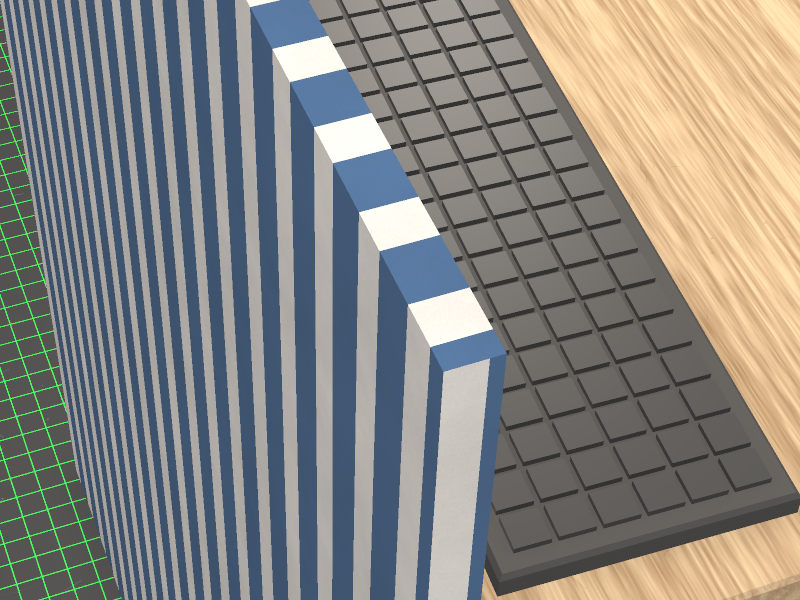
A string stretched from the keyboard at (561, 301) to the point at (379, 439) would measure 8in.
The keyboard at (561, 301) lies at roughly 33in from the camera.
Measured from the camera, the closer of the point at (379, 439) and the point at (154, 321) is the point at (379, 439).
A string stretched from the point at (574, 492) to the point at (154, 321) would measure 15in.
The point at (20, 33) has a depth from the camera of 51in.
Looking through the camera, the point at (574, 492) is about 30in away.
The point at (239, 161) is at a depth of 29in.
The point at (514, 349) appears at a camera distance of 32in.
